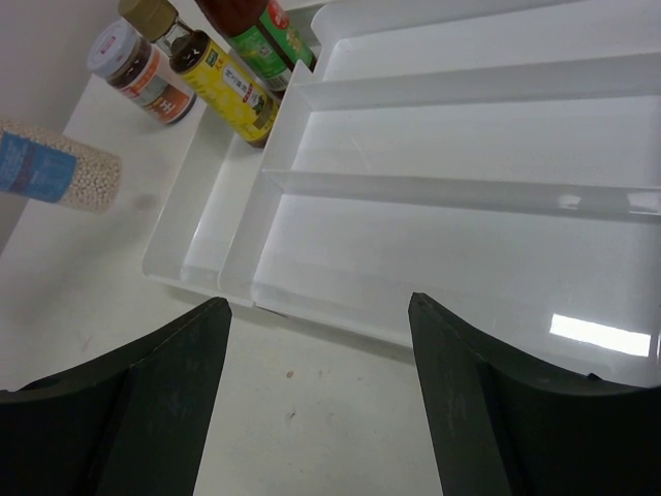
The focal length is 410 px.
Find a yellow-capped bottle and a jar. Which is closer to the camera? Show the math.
Yellow-capped bottle: at (202, 64), depth ≈ 29.3 cm
Jar: at (122, 57), depth ≈ 39.2 cm
Depths: 29.3 < 39.2
Closer to the camera: yellow-capped bottle
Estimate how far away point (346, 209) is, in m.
0.308
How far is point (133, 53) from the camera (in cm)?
39.8
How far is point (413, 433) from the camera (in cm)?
23.5
